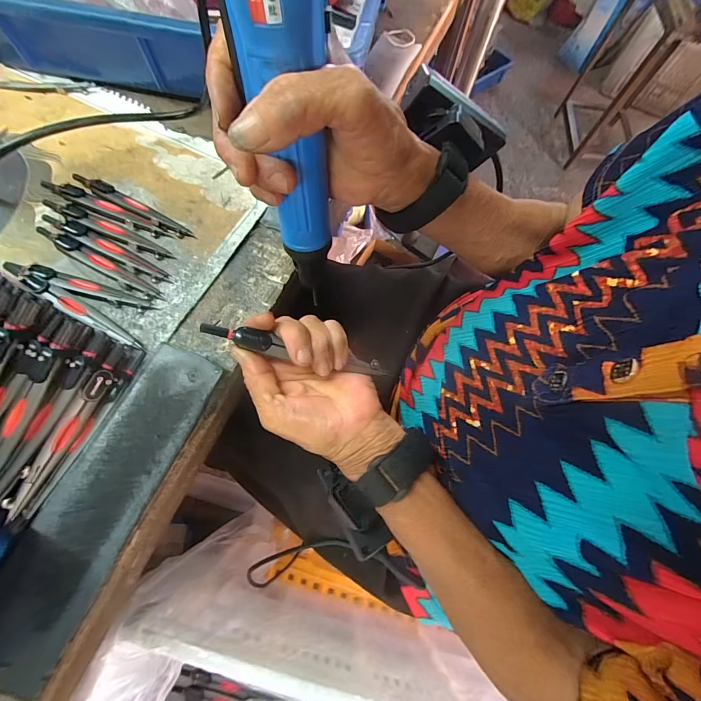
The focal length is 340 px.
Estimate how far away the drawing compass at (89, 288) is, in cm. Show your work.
Opposite edges: (2, 266), (156, 306)
Actual size ≈ 13.1 cm
Size in pixels = √((156 - 2)² + (306 - 266)²) = 159 px
Distance from the camera = focal length · actual size / size in pixels = 340 · 13.1 / 159 = 28.0 cm
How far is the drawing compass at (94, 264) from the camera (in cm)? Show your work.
Opposite edges: (37, 228), (163, 298)
Actual size ≈ 12.4 cm
Size in pixels = √((163 - 37)² + (298 - 228)²) = 144 px
Distance from the camera = focal length · actual size / size in pixels = 340 · 12.4 / 144 = 29.3 cm
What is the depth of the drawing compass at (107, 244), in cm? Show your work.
Opposite edges: (44, 215), (171, 278)
Actual size ≈ 12.5 cm
Size in pixels = √((171 - 44)² + (278 - 215)²) = 142 px
Distance from the camera = focal length · actual size / size in pixels = 340 · 12.5 / 142 = 29.9 cm
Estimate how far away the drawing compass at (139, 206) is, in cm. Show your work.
Opposite edges: (73, 174), (194, 237)
Actual size ≈ 12.7 cm
Size in pixels = √((194 - 73)² + (237 - 174)²) = 136 px
Distance from the camera = focal length · actual size / size in pixels = 340 · 12.7 / 136 = 31.8 cm
